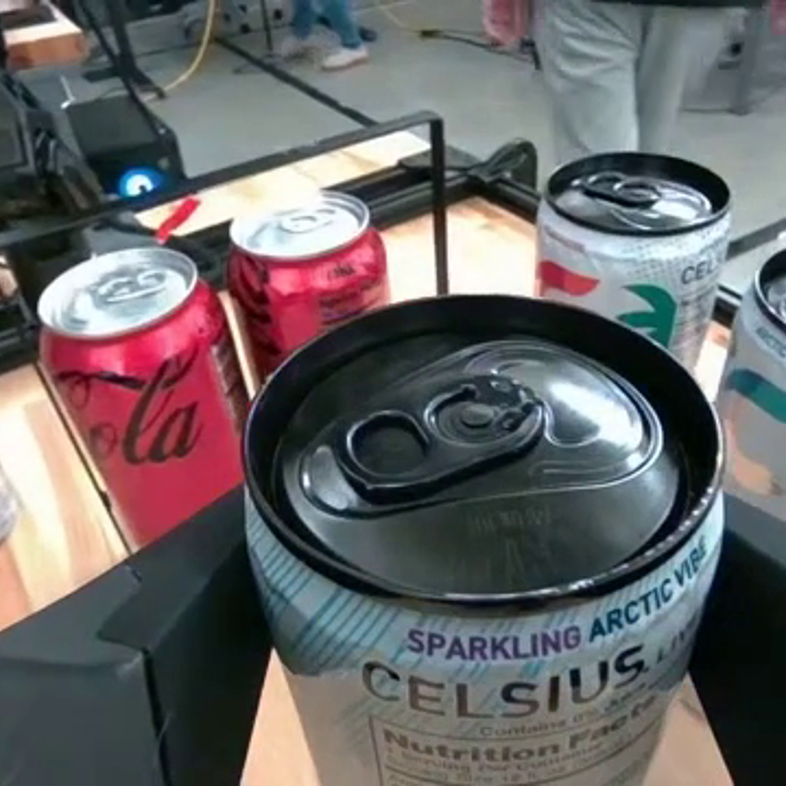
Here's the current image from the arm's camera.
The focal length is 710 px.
### If this photo were printed on thin paper and viewed through the back against a light, would the red cola can seen at (138, 337) appear to the right or left of the tall can seen at (487, 439)?
Right.

### Under the rule 'ignore the tall can seen at (487, 439) unless it is the nearer of it and the red cola can seen at (138, 337) to the lens', is the tall can seen at (487, 439) ignored?
No.

### Asked which side of the red cola can seen at (138, 337) the tall can seen at (487, 439) is on, which answer would be a lie, left or right?
Left.

### A robot reported the tall can seen at (487, 439) as the less distant object compared with the red cola can seen at (138, 337). Was that report accurate?
Yes.

